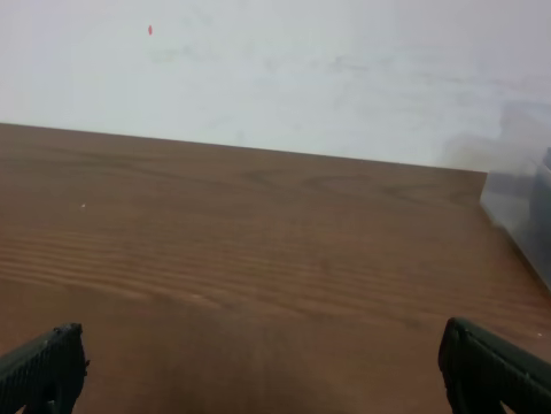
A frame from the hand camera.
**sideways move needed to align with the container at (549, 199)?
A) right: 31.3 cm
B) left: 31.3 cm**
A) right: 31.3 cm

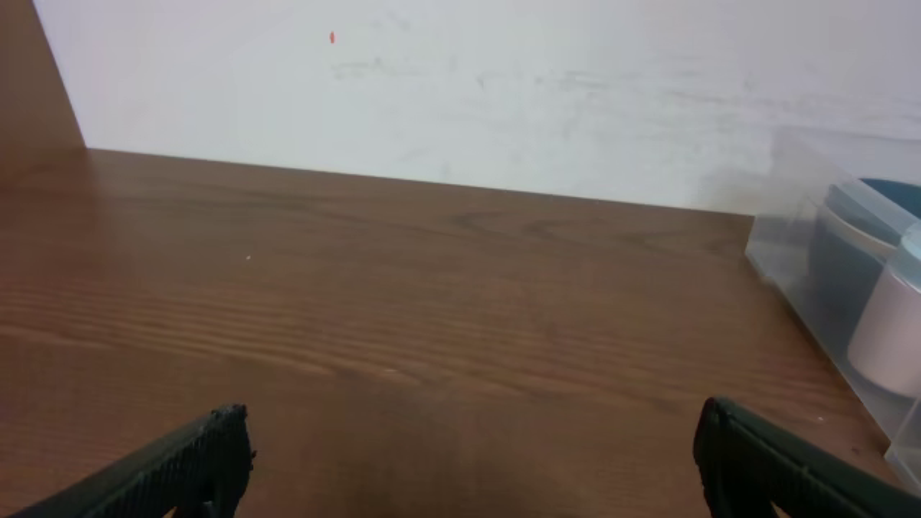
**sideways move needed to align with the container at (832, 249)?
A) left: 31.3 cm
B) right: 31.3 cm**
B) right: 31.3 cm

